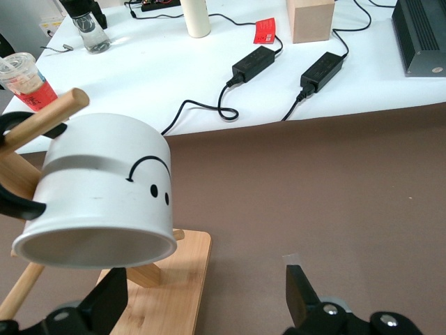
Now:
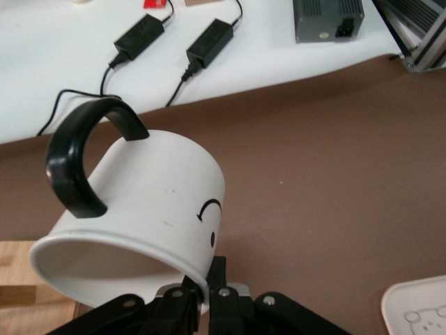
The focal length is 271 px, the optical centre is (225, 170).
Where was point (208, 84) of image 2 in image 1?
[321, 105]
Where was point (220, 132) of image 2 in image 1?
[339, 146]
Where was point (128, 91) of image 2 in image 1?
[244, 106]
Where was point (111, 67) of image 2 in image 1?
[228, 85]
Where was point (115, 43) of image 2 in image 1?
[233, 66]
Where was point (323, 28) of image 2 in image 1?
[438, 63]
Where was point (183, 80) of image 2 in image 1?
[298, 100]
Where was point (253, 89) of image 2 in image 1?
[368, 112]
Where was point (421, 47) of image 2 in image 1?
out of view
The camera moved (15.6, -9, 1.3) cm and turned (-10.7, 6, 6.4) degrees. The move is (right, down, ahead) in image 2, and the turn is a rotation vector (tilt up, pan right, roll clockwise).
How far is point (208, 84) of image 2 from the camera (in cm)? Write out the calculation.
Same point in image 1: (321, 105)
Lens distortion: small
Corrected for the turn = (321, 105) rotated by (10.7, -6, -6.4) degrees = (285, 42)
Disparity in x = 285 - 208 = 77 px
Pixels from centre = 285 - 225 = 60 px
Depth = (focal length × move right - pixels from centre × move ahead) / disparity = (271 × 15.6 - 60 × 1.3) / 77 = (4227.6 - 78) / 77 = 4149.6 / 77 = 53.9 cm
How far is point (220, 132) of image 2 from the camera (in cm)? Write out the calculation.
Same point in image 1: (339, 146)
Lens distortion: small
Corrected for the turn = (339, 146) rotated by (10.7, -6, -6.4) degrees = (304, 84)
Disparity in x = 304 - 220 = 84 px
Pixels from centre = 304 - 225 = 79 px
Depth = (focal length × move right - pixels from centre × move ahead) / disparity = (271 × 15.6 - 79 × 1.3) / 84 = (4227.6 - 102.7) / 84 = 4124.9 / 84 = 49.1 cm
